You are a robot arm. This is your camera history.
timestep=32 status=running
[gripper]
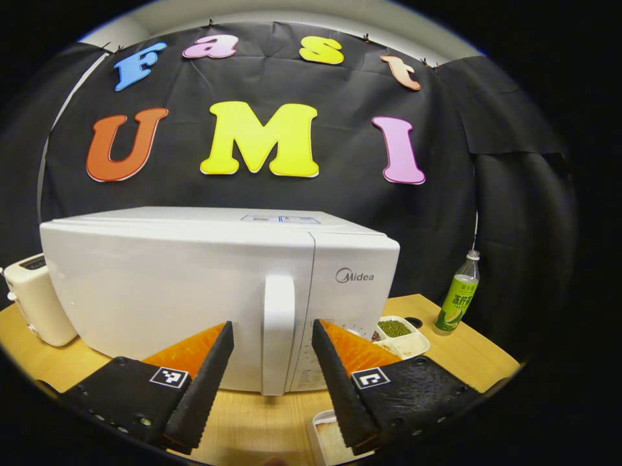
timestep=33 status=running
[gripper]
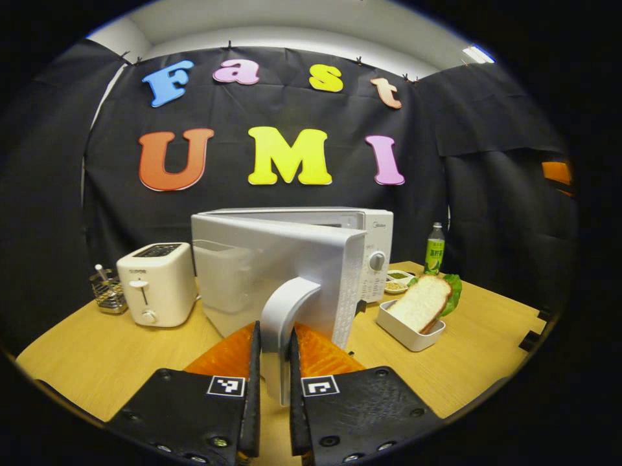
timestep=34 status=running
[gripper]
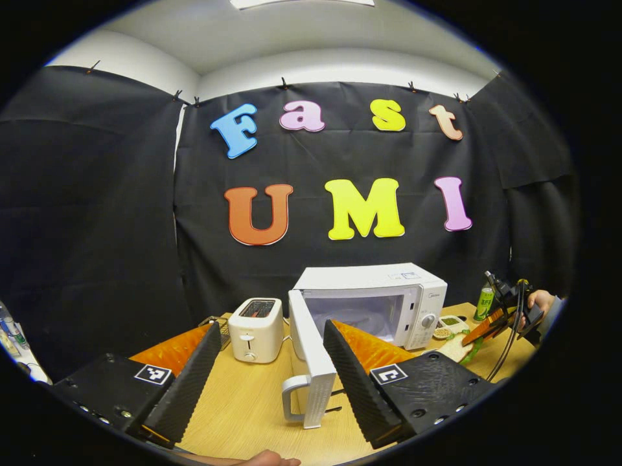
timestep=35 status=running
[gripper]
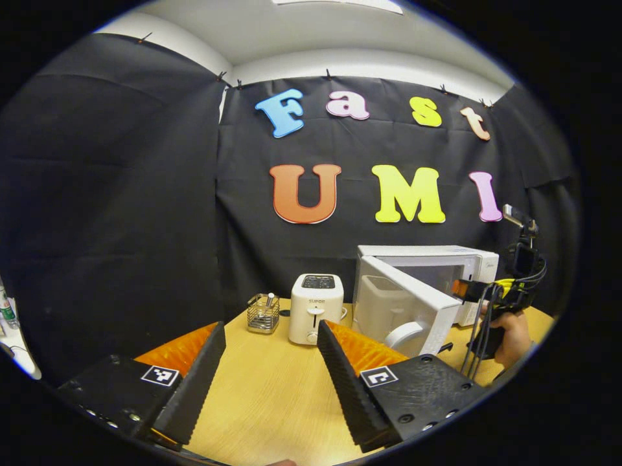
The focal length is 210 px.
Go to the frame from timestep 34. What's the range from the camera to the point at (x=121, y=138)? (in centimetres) 50 cm
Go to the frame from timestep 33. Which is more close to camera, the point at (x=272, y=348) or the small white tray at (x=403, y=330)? The point at (x=272, y=348)
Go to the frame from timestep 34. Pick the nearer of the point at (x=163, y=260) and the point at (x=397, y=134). The point at (x=163, y=260)
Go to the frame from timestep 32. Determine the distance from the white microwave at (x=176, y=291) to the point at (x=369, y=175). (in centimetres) 58 cm
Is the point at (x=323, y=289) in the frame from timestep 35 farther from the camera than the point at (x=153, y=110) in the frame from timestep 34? No
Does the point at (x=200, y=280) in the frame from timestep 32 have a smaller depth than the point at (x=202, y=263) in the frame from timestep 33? Yes
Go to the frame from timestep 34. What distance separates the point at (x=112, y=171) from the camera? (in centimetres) 49 cm
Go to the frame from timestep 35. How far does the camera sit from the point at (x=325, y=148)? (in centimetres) 86 cm
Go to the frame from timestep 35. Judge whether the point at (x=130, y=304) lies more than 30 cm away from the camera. Yes
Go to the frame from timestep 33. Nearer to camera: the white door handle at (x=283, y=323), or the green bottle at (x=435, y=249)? The white door handle
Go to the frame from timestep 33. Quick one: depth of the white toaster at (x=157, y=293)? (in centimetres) 27 cm
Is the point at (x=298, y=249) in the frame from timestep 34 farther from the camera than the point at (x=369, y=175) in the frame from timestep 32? Yes
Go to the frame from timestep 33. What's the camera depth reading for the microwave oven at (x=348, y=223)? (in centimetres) 39 cm
